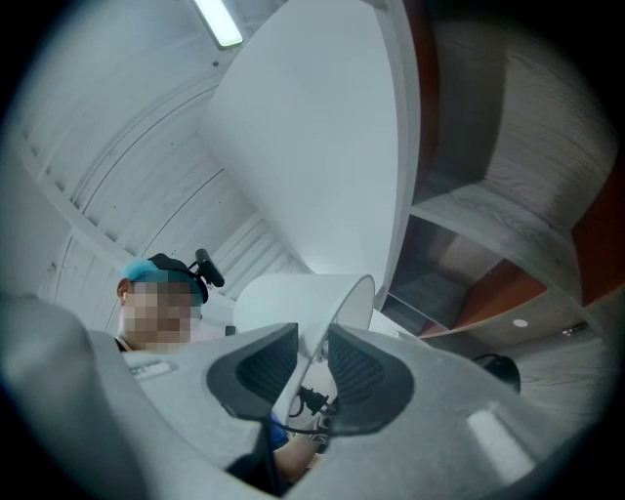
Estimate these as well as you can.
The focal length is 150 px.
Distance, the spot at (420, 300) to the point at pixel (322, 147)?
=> Somewhere around 49.5 cm.
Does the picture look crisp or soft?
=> Soft and a bit hazy
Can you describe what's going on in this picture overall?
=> A fisheye view from a gripper shows its grey body and two dark ribbed fingers around a pale, curved object. A person in a blue cap with a black device strapped to their head is at the left, with their face pixelated. Behind them are white panelled surfaces and a ceiling light, with grey and reddish-brown shelving on the right.
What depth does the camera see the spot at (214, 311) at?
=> I'd say 169.5 cm.
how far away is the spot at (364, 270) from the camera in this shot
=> Estimated at 78.5 cm.
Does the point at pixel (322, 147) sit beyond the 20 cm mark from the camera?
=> yes
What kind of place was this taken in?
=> It is an indoor space with pale panelled surfaces and wood-grain shelving.
